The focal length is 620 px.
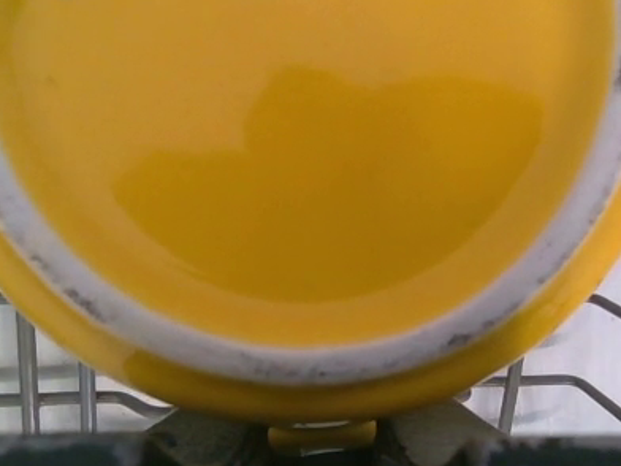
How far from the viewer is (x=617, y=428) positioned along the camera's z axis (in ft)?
0.715

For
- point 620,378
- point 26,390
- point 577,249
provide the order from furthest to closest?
point 620,378 > point 26,390 > point 577,249

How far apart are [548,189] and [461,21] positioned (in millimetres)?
24

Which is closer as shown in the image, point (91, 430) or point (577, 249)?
point (577, 249)

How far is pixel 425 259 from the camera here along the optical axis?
7.7 centimetres

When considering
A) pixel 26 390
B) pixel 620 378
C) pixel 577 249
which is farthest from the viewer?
pixel 620 378

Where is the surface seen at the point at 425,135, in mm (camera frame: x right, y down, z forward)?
(15, -12, 78)

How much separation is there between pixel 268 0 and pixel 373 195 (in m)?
0.028

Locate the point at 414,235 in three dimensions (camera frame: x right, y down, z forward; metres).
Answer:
(0.013, 0.000, 0.077)

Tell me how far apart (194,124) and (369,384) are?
3.9 cm

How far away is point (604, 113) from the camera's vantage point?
0.072 meters

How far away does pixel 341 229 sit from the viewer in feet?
0.255

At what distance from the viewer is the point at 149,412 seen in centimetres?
17.4

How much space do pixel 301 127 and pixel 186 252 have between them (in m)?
0.022

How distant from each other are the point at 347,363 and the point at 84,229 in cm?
3.6

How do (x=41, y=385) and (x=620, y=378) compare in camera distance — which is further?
(x=620, y=378)

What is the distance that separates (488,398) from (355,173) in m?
0.145

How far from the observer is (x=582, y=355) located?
206 mm

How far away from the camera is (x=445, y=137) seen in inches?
3.04

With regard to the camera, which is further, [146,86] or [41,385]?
[41,385]

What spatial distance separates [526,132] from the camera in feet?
0.250

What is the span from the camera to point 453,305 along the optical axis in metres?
0.073

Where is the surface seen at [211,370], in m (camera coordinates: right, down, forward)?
(-0.012, 0.016, 0.073)
